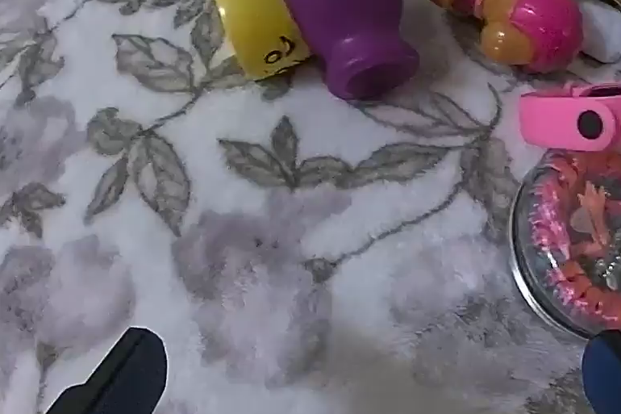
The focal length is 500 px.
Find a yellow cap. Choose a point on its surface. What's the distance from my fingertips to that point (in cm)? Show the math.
Where the fingertips would meet: pixel (369, 320), depth ≈ 13.1 cm
Yellow cap: pixel (256, 23), depth ≈ 15.7 cm
Ahead = object depth − fingertip depth = 15.7 − 13.1 = 2.6 cm
Right of the fingertips ≈ -3.8 cm
Down from the fingertips ≈ -9.2 cm
Straight-line distance = √(ahead² + right² + down²) = √(2.6² + (-3.8)² + (-9.2)²) = 10.3 cm
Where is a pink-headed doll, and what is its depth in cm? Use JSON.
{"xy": [520, 18], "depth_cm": 16.8}
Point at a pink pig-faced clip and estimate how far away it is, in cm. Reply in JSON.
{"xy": [593, 115], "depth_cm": 12.5}
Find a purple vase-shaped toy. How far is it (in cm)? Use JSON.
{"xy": [345, 3], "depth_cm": 15.4}
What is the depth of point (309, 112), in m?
0.18
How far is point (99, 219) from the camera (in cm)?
16.1
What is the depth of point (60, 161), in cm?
17.1
